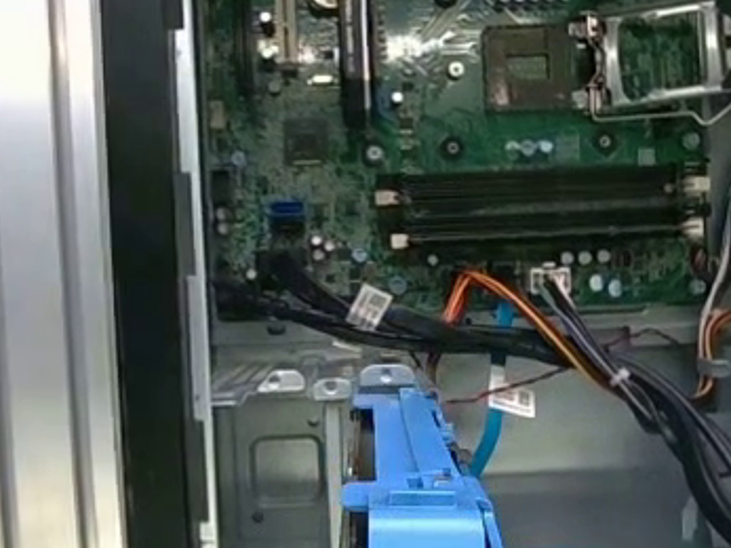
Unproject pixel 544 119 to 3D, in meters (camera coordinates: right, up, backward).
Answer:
(0.088, 0.076, -0.412)

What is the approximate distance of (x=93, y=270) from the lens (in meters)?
0.425

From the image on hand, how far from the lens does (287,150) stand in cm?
40.8

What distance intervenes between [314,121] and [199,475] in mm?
207

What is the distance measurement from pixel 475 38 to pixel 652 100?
0.090 metres

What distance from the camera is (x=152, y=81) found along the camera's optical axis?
0.252 m

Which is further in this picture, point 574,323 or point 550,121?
point 550,121

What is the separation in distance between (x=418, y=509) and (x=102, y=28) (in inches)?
7.15

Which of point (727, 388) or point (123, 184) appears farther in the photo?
point (727, 388)

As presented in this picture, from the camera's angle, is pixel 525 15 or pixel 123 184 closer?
pixel 123 184

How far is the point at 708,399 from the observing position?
38.3 centimetres

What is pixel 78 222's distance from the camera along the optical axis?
0.426 m

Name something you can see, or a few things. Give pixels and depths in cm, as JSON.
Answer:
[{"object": "green motherboard", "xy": [472, 51], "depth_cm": 41.2}]

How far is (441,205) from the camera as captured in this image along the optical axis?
40.4cm

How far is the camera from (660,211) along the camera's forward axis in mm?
404

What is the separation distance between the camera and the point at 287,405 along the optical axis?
1.382ft

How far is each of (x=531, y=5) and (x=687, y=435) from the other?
0.710ft

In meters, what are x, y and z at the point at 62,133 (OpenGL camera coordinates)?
(-0.155, 0.071, -0.427)
